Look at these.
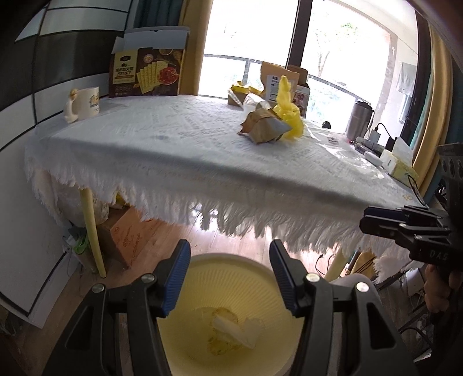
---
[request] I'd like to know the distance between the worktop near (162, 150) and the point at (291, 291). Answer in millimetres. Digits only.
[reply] 221
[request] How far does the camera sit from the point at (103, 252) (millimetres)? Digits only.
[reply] 726
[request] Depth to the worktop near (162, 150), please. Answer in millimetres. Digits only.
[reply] 224
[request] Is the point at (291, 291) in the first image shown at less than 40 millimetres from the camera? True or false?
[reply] False.
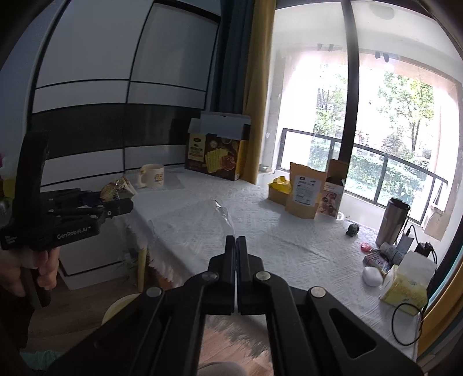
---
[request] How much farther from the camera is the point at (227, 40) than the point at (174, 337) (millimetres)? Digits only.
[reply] 808
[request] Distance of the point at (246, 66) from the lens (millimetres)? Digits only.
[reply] 807
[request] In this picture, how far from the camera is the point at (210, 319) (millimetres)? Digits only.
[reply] 287
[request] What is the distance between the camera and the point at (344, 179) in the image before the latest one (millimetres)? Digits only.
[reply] 249
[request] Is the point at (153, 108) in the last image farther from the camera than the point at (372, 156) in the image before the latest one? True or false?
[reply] True.
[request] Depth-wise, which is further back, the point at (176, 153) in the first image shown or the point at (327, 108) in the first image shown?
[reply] point at (327, 108) in the first image shown
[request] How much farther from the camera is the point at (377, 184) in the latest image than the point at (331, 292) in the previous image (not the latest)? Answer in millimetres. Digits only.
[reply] 1543
